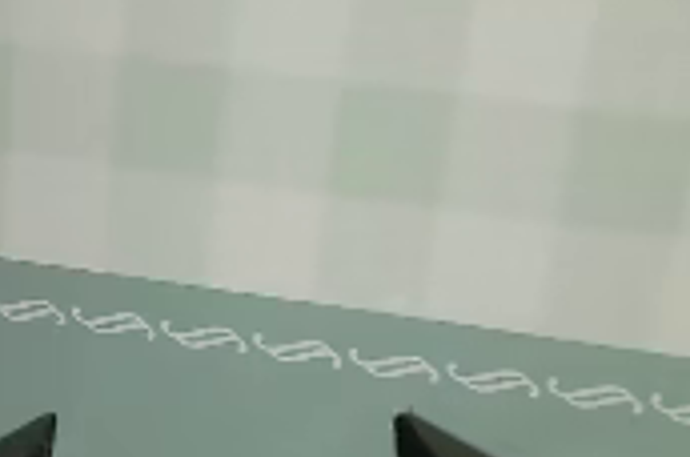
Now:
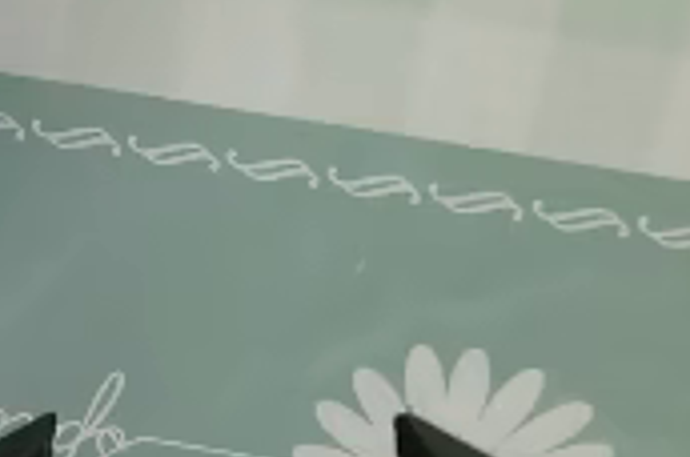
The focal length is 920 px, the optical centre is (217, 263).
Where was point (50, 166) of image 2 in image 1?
[87, 349]
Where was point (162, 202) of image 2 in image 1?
[193, 382]
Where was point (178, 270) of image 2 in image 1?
[209, 447]
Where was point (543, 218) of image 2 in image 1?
[558, 395]
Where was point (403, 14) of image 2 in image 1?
[413, 208]
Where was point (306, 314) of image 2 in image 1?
out of view
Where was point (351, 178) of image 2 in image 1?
[372, 358]
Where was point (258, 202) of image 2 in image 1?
[284, 382]
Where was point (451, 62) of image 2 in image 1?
[461, 250]
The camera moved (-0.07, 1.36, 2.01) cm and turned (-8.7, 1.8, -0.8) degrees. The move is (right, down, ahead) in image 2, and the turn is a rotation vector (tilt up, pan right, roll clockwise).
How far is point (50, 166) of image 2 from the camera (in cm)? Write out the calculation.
In image 1: (87, 349)
Lens distortion: small
Without the rotation = (87, 349) rotated by (8.7, -1.8, 0.8) degrees = (57, 207)
Shift in y = 207 - 166 = 41 px
Pixels from centre = 207 - 263 = -56 px
Depth = (focal length · move down - pixels from centre · move ahead) / shift = (920 · 1.36 - (-56) · 2.01) / 41 = (1251.2 - (-112.56)) / 41 = 1363.76 / 41 = 33.3 cm
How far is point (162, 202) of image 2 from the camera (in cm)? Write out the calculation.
In image 1: (193, 382)
Lens distortion: small
Without the rotation = (193, 382) rotated by (8.7, -1.8, 0.8) degrees = (164, 241)
Shift in y = 241 - 202 = 39 px
Pixels from centre = 241 - 263 = -22 px
Depth = (focal length · move down - pixels from centre · move ahead) / shift = (920 · 1.36 - (-22) · 2.01) / 39 = (1251.2 - (-44.22)) / 39 = 1295.42 / 39 = 33.2 cm
